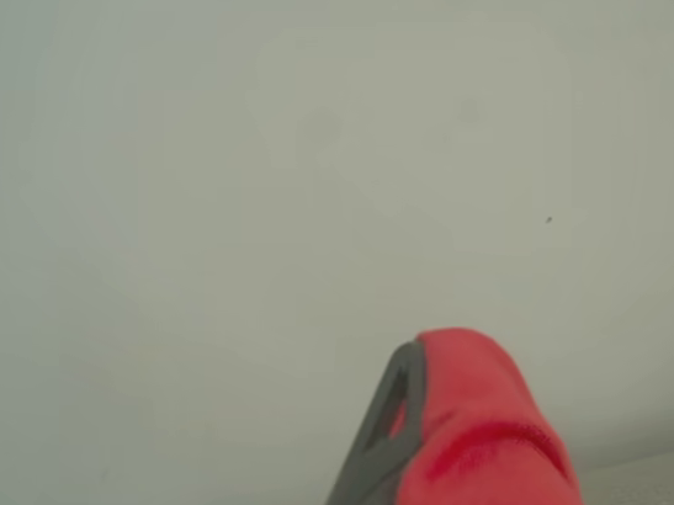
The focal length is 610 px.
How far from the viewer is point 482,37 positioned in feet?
1.468

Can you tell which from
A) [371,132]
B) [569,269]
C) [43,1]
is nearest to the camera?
[43,1]

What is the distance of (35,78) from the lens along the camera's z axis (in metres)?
0.400

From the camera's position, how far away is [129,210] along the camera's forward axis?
1.440ft

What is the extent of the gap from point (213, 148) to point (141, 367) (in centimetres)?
17.5

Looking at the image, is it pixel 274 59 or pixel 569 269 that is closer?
pixel 274 59

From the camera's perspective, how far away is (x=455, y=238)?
0.505 meters

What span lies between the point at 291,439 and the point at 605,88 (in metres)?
0.402

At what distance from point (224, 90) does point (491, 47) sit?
188mm

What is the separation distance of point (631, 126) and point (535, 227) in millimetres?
118

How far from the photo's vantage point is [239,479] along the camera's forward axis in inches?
21.44

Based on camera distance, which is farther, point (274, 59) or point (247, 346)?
point (247, 346)

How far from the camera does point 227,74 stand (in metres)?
0.422

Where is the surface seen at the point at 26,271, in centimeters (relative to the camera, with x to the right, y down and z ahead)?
(-19.8, 1.5, 43.8)

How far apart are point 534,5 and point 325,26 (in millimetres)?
153

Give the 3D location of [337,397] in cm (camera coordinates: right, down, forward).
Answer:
(0.0, 12.8, 53.7)

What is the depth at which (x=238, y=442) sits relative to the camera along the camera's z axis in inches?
20.86

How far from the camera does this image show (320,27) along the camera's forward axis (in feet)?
1.387

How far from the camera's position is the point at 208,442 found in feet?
1.713

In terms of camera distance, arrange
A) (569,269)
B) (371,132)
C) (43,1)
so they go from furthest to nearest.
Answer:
(569,269), (371,132), (43,1)

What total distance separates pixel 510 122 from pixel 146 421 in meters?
0.372

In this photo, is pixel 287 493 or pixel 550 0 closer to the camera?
pixel 550 0

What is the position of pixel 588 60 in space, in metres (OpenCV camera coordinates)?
(0.196, -0.151, 0.471)
